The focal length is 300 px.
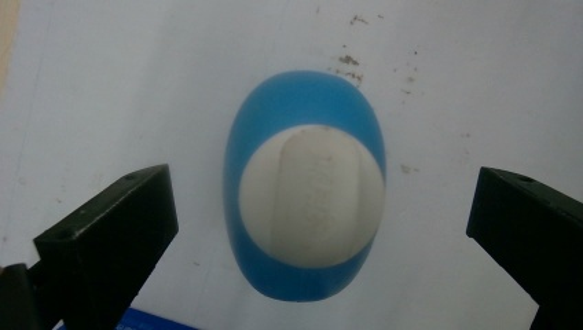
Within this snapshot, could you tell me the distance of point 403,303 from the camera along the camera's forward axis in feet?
0.867

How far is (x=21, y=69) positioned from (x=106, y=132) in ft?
0.271

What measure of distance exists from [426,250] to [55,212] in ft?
1.054

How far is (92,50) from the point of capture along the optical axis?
239 mm

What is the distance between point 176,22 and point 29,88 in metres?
0.132

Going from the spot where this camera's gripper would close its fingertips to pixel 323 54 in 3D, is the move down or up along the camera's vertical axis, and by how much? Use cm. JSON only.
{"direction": "up", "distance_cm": 9.2}

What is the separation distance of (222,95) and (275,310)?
0.191 m

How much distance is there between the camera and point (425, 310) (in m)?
0.265

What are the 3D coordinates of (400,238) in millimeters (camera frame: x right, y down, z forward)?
(95, 64, 259)

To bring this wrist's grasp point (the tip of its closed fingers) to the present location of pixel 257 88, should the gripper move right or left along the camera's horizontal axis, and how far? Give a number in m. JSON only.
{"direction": "left", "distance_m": 0.037}

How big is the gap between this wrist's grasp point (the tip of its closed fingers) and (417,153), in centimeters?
17.1

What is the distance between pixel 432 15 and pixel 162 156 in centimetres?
25.0

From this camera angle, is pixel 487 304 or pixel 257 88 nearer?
pixel 257 88

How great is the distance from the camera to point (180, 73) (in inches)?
9.54

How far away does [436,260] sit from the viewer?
261 mm

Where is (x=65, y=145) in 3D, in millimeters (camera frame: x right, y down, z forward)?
(-189, -17, 247)

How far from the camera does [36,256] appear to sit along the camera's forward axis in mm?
255

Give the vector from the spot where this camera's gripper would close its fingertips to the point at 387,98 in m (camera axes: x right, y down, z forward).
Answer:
(0.069, -0.058, 0.136)

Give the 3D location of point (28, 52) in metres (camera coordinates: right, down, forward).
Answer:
(-0.212, -0.090, 0.239)

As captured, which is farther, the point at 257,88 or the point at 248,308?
the point at 248,308

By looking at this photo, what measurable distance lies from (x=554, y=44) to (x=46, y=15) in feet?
1.359

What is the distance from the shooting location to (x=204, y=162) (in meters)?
0.250

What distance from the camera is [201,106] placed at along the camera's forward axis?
0.805 feet

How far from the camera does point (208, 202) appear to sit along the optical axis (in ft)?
0.831

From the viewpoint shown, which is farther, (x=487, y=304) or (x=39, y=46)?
(x=487, y=304)
